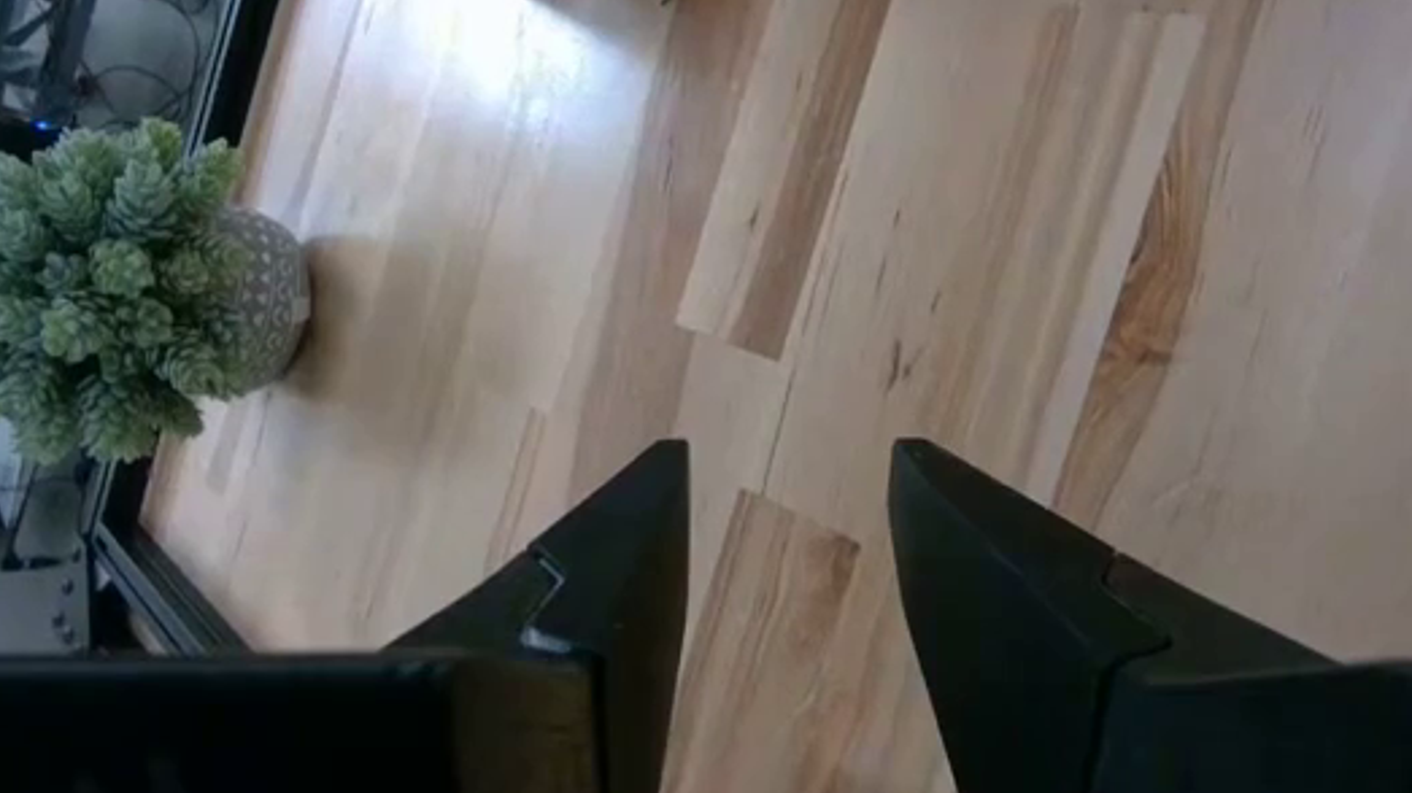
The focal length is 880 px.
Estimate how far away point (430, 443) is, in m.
0.356
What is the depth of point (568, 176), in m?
0.329
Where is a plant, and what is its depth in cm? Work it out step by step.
Position in the image: (87, 262)
Endpoints: (63, 138), (72, 446)
Apparent size = √((72 − 63)² + (446 − 138)²) = 308 px
True size ≈ 12.5 cm
Depth = focal length × true size / apparent size = 880 × 12.5 / 308 = 35.7 cm
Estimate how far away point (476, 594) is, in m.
0.066
